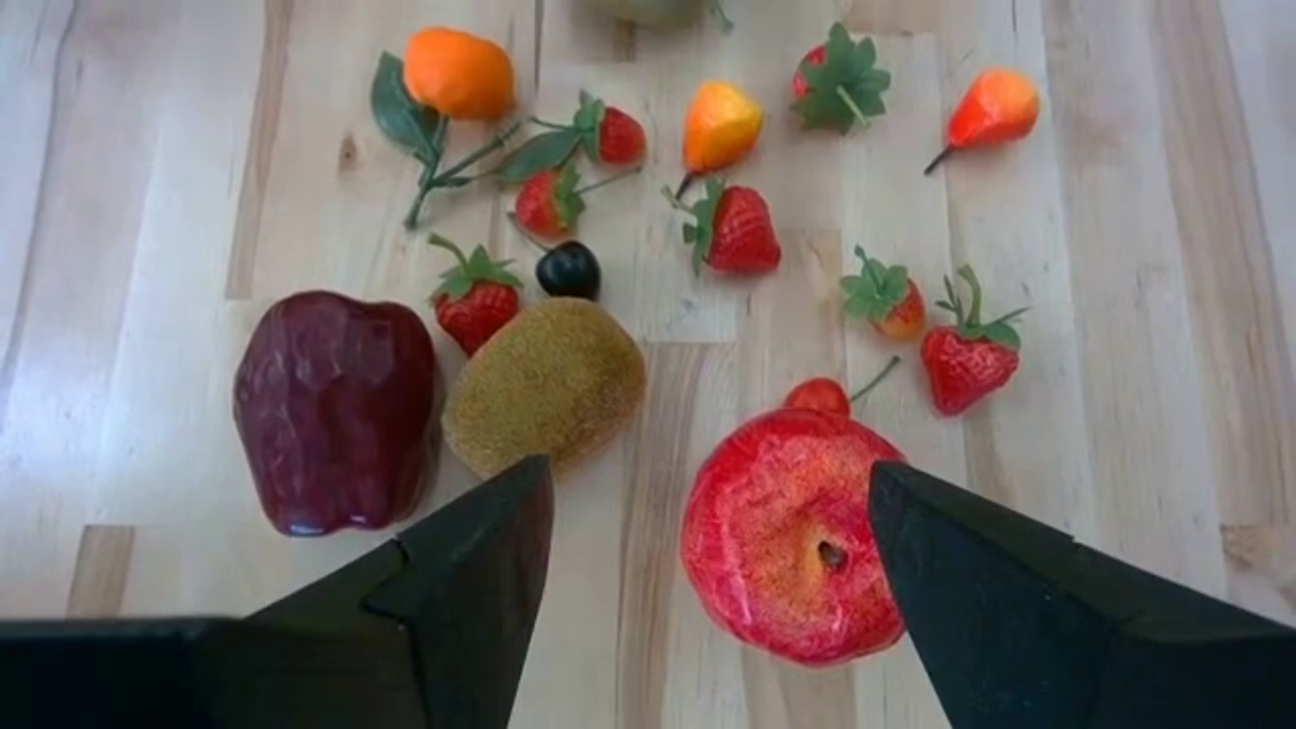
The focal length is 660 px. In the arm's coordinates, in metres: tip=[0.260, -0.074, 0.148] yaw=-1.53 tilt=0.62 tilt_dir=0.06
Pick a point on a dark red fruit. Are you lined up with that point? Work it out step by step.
Dark red fruit: pixel (333, 406)
Spot straight below the gripper: (694, 516)
Gap right in the picture ≈ -0.115 m
Gap up in the picture ≈ 0.035 m
Picture right, in the arm's axes = (cos(yaw), sin(yaw)) = (cos(-1.53), sin(-1.53)) = (0.041, -0.999)
Picture up, in the arm's axes = (-sin(yaw), cos(yaw)) = (0.999, 0.041)
Move = gap right * picture right + gap up * picture up = -0.115 * (0.041, -0.999) + 0.035 * (0.999, 0.041) = (0.030, 0.116) m
New position = tip + move = (0.260, -0.074) + (0.030, 0.116) = (0.290, 0.042) m
Length of the move = sqrt(0.030^2 + 0.116^2) = 0.120 m
Lined up (within 0.02 m)? 0.120 >= 0.02, so no
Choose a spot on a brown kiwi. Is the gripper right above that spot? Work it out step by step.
Brown kiwi: pixel (541, 385)
Spot straight below the gripper: (694, 516)
Gap right in the picture ≈ -0.048 m
Gap up in the picture ≈ 0.042 m
Picture right, in the arm's axes = (cos(yaw), sin(yaw)) = (cos(-1.53), sin(-1.53)) = (0.041, -0.999)
Picture up, in the arm's axes = (-sin(yaw), cos(yaw)) = (0.999, 0.041)
Move = gap right * picture right + gap up * picture up = -0.048 * (0.041, -0.999) + 0.042 * (0.999, 0.041) = (0.040, 0.050) m
New position = tip + move = (0.260, -0.074) + (0.040, 0.050) = (0.300, -0.024) m
Length of the move = sqrt(0.040^2 + 0.050^2) = 0.064 m
Lined up (within 0.02 m)? 0.064 >= 0.02, so no
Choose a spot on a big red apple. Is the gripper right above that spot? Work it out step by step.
Big red apple: pixel (786, 531)
Spot straight below the gripper: (694, 516)
Gap right in the picture ≈ 0.025 m
Gap up in the picture ≈ -0.005 m
Picture right, in the arm's axes = (cos(yaw), sin(yaw)) = (cos(-1.53), sin(-1.53)) = (0.041, -0.999)
Picture up, in the arm's axes = (-sin(yaw), cos(yaw)) = (0.999, 0.041)
Move = gap right * picture right + gap up * picture up = 0.025 * (0.041, -0.999) + (-0.005) * (0.999, 0.041) = (-0.004, -0.025) m
New position = tip + move = (0.260, -0.074) + (-0.004, -0.025) = (0.256, -0.099) m
Length of the move = sqrt((-0.004)^2 + (-0.025)^2) = 0.025 m
Lined up (within 0.02 m)? 0.025 >= 0.02, so no
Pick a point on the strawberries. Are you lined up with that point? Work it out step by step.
Strawberries: pixel (734, 229)
Spot straight below the gripper: (694, 516)
Gap right in the picture ≈ 0.017 m
Gap up in the picture ≈ 0.105 m
Picture right, in the arm's axes = (cos(yaw), sin(yaw)) = (cos(-1.53), sin(-1.53)) = (0.041, -0.999)
Picture up, in the arm's axes = (-sin(yaw), cos(yaw)) = (0.999, 0.041)
Move = gap right * picture right + gap up * picture up = 0.017 * (0.041, -0.999) + 0.105 * (0.999, 0.041) = (0.106, -0.013) m
New position = tip + move = (0.260, -0.074) + (0.106, -0.013) = (0.366, -0.087) m
Length of the move = sqrt(0.106^2 + (-0.013)^2) = 0.107 m
Lined up (within 0.02 m)? 0.107 >= 0.02, so no
